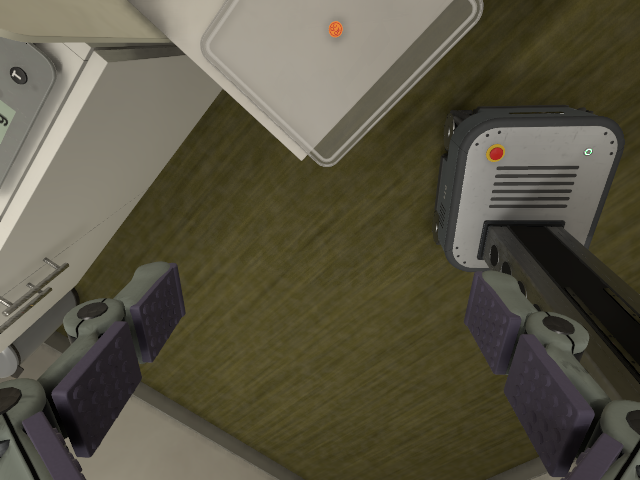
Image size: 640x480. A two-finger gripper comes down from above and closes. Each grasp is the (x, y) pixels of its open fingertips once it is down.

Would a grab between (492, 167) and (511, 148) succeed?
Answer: No

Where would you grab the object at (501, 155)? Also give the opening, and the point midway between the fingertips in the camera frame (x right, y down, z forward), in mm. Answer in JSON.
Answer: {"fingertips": [[489, 166], [503, 139]], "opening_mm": 76, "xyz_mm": [461, -227, 969]}

